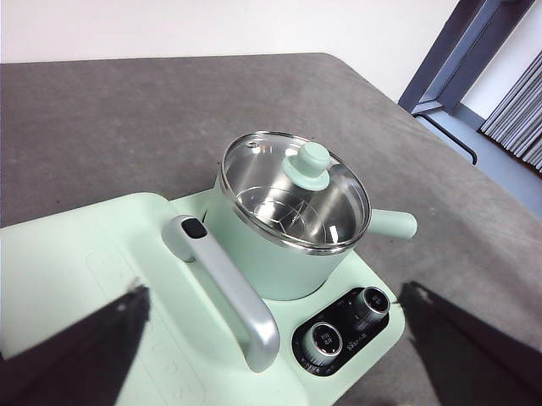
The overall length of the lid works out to 0.153 metres.
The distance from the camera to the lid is 0.375 metres.
